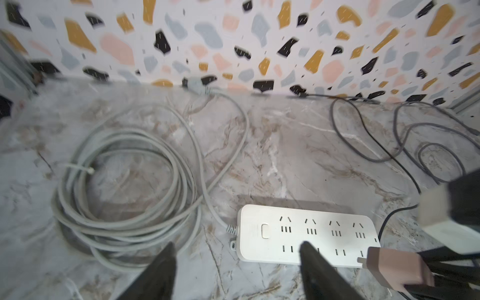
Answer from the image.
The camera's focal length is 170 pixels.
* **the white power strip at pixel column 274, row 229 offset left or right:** Right by 5.7 cm.
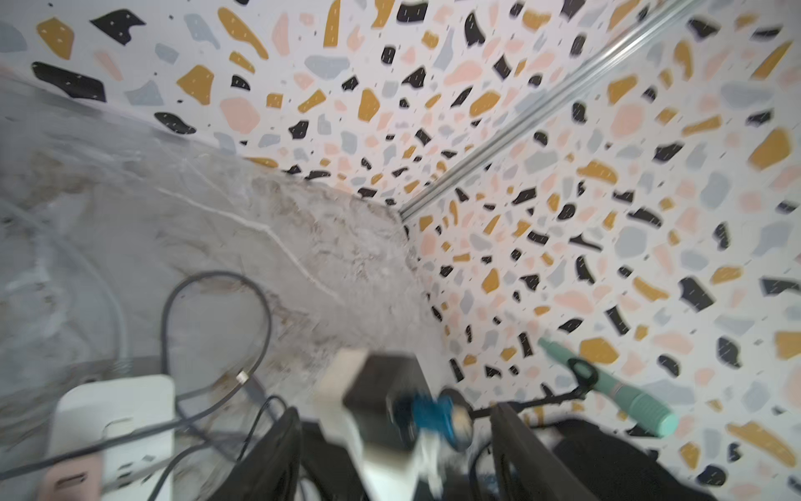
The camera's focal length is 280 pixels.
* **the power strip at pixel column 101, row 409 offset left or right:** Left by 24.5 cm.
